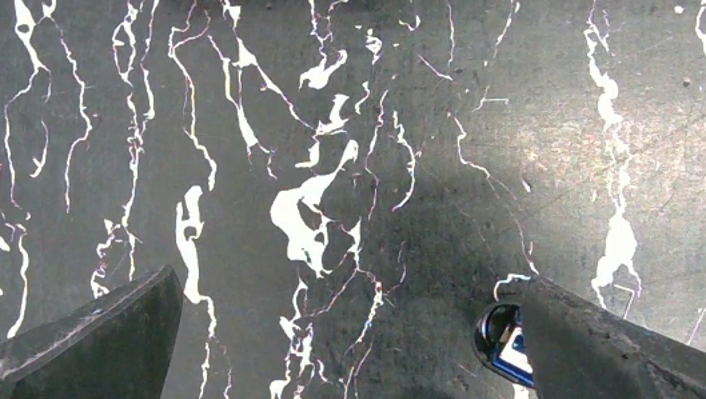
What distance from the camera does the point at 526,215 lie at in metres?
0.224

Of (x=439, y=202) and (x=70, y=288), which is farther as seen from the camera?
(x=70, y=288)

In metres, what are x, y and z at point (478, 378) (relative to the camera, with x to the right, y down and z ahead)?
(0.050, 0.072, 0.229)

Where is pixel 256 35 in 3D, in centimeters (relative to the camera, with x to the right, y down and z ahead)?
(-4.1, -7.0, 24.9)

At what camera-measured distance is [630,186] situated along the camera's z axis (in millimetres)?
215

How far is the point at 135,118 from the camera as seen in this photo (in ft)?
0.865

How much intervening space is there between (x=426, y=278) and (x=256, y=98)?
0.344ft

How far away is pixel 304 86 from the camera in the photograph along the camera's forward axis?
245mm

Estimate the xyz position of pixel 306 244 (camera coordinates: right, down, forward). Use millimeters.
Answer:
(-20, 19, 246)

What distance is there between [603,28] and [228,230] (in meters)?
0.172

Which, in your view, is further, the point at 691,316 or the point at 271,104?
the point at 271,104

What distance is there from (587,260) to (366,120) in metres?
0.103

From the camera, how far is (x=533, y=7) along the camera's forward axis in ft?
0.730

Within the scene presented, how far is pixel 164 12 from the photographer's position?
25.9 cm

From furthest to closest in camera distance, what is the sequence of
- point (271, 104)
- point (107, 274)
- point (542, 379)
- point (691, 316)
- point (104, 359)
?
point (107, 274) → point (271, 104) → point (691, 316) → point (542, 379) → point (104, 359)

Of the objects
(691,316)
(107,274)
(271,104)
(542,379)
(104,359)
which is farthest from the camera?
(107,274)

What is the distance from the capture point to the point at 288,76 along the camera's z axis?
246mm

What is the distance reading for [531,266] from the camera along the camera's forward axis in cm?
22.4

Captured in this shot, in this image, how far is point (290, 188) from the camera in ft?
0.810

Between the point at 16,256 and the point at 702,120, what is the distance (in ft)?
1.005

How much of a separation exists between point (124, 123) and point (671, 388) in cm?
24.6

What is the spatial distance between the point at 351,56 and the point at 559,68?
3.23 inches

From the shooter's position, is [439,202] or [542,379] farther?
[439,202]
